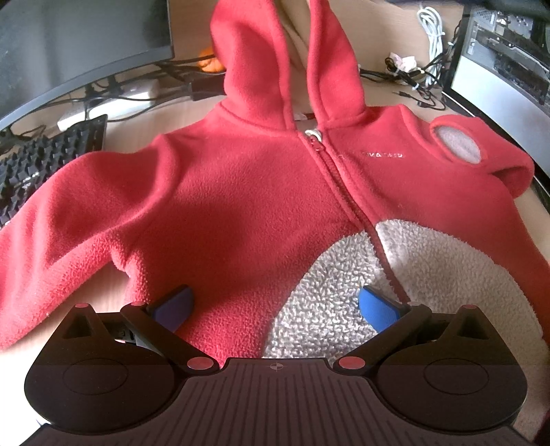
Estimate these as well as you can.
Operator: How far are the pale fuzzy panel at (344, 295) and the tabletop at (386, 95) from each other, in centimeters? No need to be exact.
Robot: 39 centimeters
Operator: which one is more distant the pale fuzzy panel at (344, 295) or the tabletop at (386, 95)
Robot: the tabletop
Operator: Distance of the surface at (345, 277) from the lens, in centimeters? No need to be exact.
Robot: 16 centimeters
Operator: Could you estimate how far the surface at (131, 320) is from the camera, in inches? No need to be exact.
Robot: 3 inches
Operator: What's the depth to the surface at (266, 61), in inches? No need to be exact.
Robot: 9 inches
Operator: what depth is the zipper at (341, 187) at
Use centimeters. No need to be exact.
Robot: 22 centimeters
